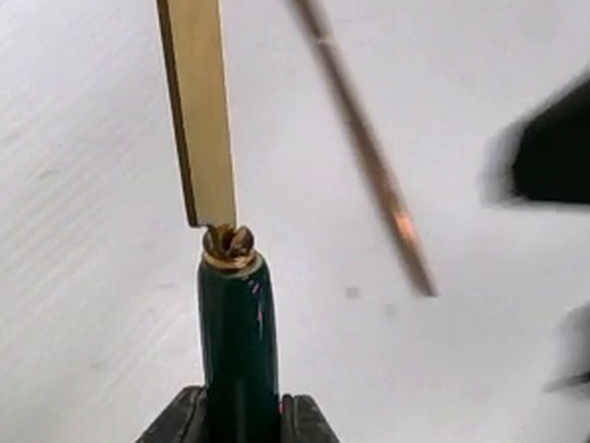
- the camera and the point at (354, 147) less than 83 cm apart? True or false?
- True
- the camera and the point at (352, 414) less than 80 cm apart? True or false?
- True
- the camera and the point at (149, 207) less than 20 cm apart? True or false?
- False
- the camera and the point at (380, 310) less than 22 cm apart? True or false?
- False
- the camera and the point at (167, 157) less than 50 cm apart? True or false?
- True
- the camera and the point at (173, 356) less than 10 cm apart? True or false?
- False
